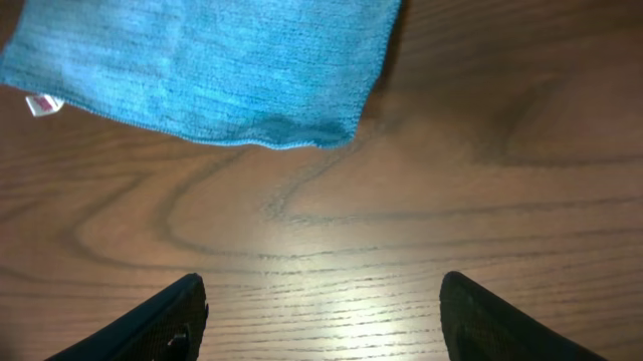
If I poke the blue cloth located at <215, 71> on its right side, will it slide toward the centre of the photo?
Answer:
no
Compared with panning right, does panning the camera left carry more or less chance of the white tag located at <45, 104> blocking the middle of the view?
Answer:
more
